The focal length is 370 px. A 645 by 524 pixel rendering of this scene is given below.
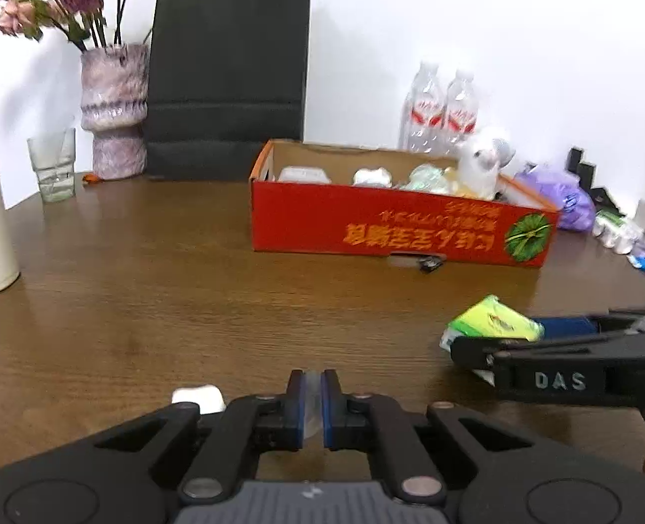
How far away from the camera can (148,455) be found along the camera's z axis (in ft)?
0.21

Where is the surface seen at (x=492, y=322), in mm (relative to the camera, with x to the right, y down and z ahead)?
(108, 37, 216)

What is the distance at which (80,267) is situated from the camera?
295 millimetres

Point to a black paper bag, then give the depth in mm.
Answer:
(226, 82), 497 mm

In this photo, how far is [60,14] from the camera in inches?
15.00

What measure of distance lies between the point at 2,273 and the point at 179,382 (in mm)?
223

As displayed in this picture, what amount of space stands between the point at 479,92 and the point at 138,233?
0.61 m

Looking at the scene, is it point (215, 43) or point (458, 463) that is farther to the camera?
point (215, 43)

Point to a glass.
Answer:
(54, 167)

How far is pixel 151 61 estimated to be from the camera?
1.562 feet

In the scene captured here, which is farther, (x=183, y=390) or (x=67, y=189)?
(x=67, y=189)

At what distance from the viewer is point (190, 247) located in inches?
13.51

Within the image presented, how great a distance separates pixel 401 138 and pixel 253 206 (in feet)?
1.36

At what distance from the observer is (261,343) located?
0.23m

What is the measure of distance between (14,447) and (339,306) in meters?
0.24

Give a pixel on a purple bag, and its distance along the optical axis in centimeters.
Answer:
(561,197), 51.1 centimeters

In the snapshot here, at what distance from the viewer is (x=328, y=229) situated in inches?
13.18

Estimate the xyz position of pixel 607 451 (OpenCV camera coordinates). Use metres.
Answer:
(0.174, 0.110, 0.154)

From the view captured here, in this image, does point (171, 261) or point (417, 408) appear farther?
point (171, 261)

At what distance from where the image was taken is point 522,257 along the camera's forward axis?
1.185ft
